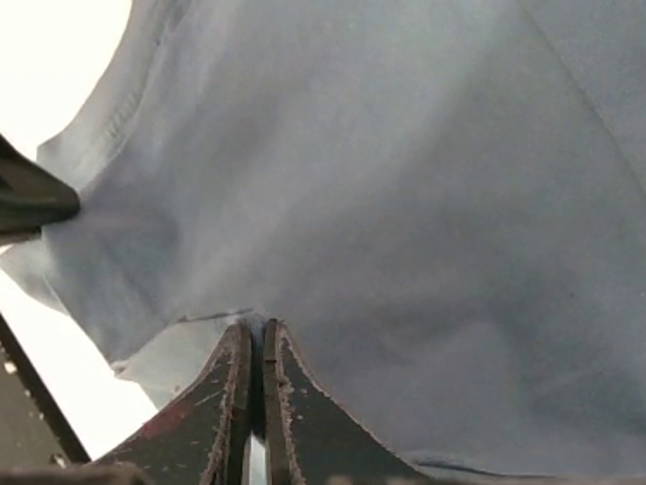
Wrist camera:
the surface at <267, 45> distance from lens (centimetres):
23.6
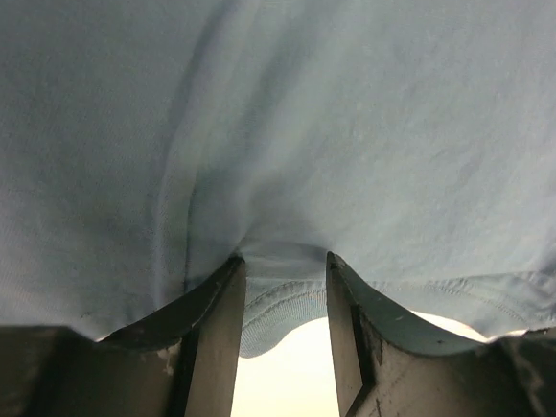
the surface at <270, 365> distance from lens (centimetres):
19.6
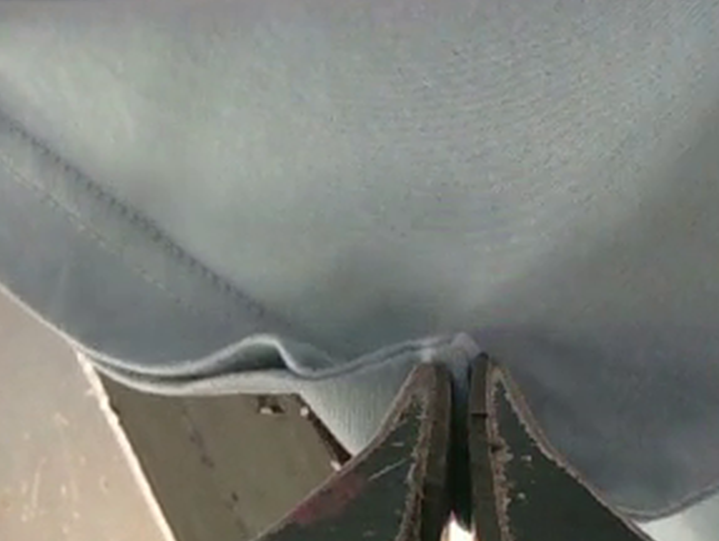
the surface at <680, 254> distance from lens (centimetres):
15.1
